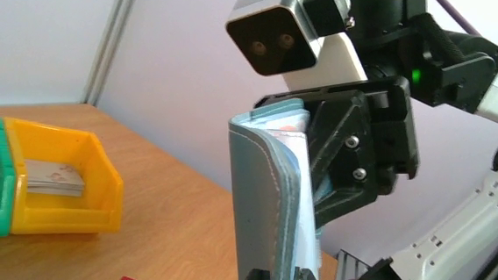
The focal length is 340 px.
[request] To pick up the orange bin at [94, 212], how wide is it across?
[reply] 0.122 metres
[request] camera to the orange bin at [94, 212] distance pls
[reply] 0.436 metres
